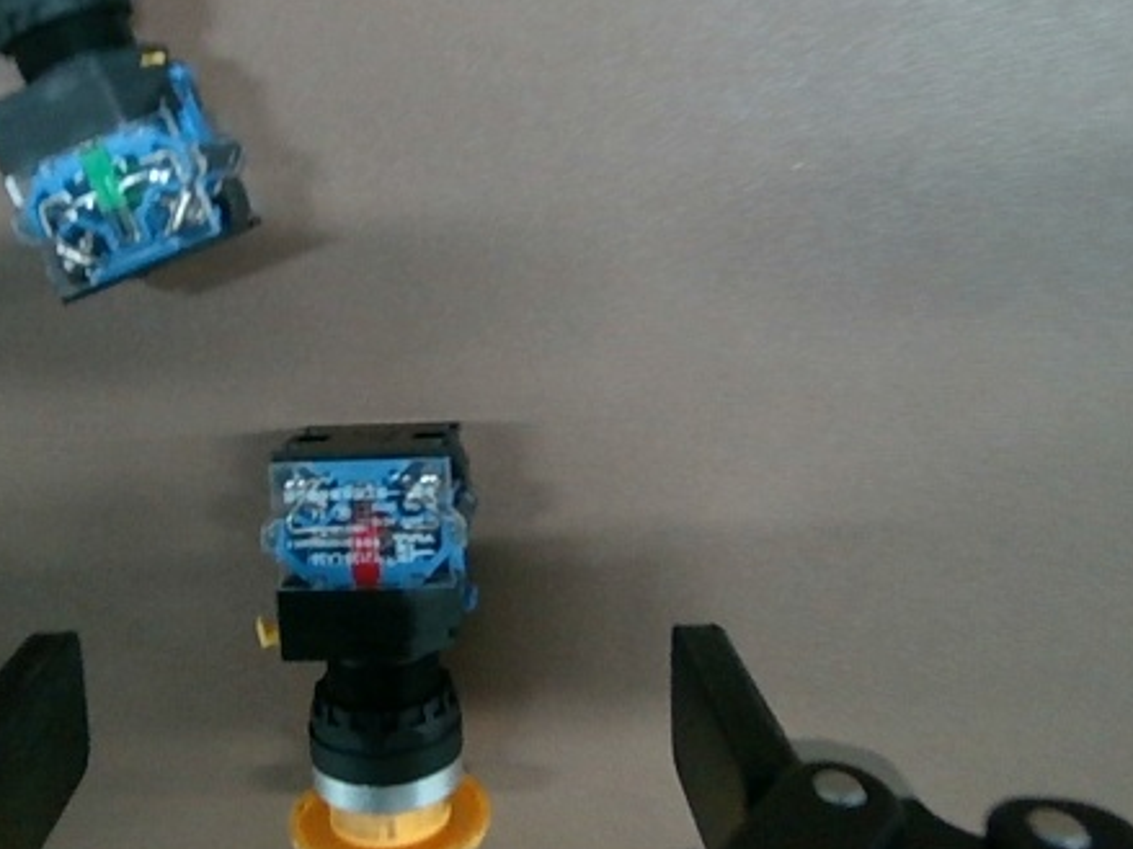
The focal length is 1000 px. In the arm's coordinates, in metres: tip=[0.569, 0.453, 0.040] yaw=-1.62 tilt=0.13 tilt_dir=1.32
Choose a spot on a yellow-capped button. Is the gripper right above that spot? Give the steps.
Yellow-capped button: pixel (370, 654)
Going straight down, the gripper lands at: (394, 608)
Error right in the image ~ -0.005 m
Error up in the image ~ -0.009 m
Image right, in the arm's axes = (cos(yaw), sin(yaw)) = (cos(-1.62), sin(-1.62)) = (-0.049, -0.999)
Image up, in the arm's axes = (-sin(yaw), cos(yaw)) = (0.999, -0.049)
Move = error right * image right + error up * image up = -0.005 * (-0.049, -0.999) + (-0.009) * (0.999, -0.049) = (-0.009, 0.005) m
Target = tip + move = (0.569, 0.453) + (-0.009, 0.005) = (0.560, 0.458) m
Length of the move = sqrt((-0.009)**2 + 0.005**2) = 0.010 m
Lined up (within 0.02 m)? 0.010 < 0.02, so yes
